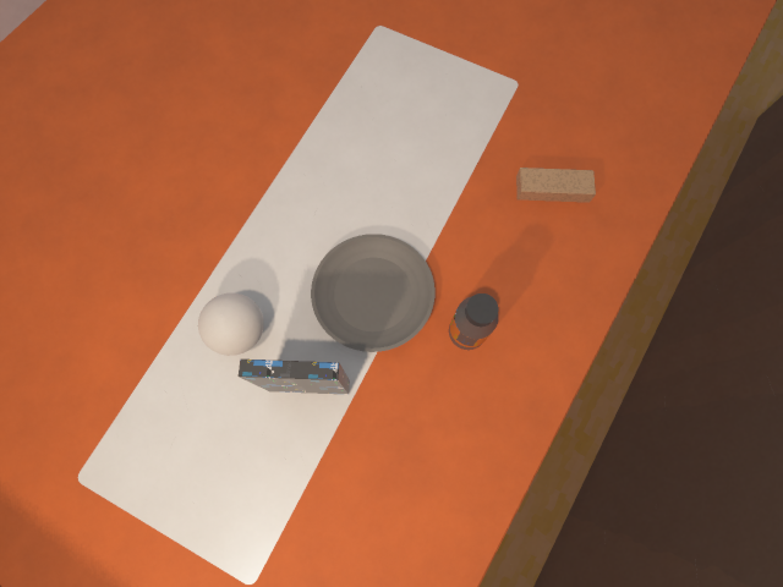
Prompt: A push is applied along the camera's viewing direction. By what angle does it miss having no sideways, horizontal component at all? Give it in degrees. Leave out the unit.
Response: 18

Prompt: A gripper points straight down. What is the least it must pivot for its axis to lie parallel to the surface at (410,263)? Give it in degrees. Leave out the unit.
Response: 63

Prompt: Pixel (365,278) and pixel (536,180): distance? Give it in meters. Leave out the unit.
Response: 0.24

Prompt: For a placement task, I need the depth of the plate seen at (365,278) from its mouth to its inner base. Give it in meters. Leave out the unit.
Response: 0.01

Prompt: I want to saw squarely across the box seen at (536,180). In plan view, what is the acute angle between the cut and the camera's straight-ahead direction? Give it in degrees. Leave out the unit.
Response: 2

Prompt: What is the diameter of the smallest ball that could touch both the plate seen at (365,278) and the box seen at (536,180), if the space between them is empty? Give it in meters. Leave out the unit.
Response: 0.14

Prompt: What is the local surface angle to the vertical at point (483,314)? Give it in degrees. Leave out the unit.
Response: 89

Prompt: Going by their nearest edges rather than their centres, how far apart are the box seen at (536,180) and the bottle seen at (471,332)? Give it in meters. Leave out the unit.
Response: 0.16

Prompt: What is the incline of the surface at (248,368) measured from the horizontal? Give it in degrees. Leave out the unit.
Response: 0

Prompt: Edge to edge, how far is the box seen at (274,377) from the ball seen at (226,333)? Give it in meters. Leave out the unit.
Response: 0.03

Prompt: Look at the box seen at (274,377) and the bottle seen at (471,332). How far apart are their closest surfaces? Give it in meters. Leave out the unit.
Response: 0.12

